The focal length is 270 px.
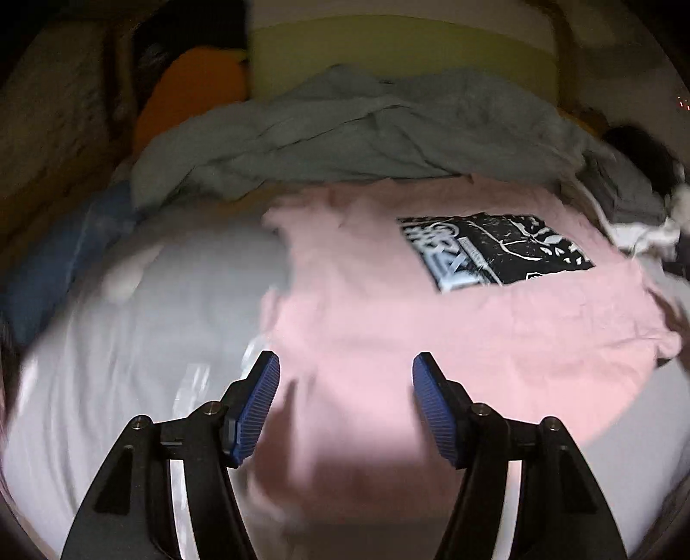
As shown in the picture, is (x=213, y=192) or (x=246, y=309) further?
(x=213, y=192)

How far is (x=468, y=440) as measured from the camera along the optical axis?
0.208 ft

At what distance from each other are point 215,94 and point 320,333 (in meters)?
0.882

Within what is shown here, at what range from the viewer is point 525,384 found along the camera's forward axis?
138 millimetres

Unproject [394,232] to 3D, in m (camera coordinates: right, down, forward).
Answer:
(0.061, -0.066, 0.309)

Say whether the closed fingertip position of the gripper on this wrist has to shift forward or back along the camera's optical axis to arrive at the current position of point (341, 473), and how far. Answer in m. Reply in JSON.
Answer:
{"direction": "back", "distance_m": 0.020}

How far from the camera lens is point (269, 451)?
0.395 ft

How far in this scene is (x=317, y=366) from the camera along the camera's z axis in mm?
159

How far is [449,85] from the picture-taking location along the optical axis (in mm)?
626

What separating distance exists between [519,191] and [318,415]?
0.488 metres

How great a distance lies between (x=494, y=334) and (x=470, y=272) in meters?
0.080

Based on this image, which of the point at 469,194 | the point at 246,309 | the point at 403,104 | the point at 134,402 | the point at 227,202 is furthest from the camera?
the point at 403,104

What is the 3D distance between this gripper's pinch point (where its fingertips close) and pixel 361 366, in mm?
37

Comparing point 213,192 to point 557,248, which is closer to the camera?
point 557,248

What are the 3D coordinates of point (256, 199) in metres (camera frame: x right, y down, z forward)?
(-0.157, -0.159, 0.442)

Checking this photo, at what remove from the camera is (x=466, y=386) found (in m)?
0.145

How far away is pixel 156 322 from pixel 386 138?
1.701 feet

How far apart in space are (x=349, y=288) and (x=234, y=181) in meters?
0.409

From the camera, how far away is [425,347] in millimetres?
172

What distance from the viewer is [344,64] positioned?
0.664 m

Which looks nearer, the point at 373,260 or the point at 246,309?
the point at 246,309

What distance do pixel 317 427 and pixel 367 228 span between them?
0.773 feet

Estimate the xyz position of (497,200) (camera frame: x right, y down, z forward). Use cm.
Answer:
(25.8, -14.7, 37.5)

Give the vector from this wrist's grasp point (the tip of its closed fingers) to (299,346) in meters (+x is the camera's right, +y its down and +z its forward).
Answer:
(-0.030, 0.005, 0.045)

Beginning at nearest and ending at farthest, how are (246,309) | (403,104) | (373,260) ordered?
(246,309)
(373,260)
(403,104)

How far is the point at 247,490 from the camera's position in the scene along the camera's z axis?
0.103m

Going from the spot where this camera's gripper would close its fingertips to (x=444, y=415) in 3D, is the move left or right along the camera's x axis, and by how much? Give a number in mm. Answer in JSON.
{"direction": "right", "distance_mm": 35}
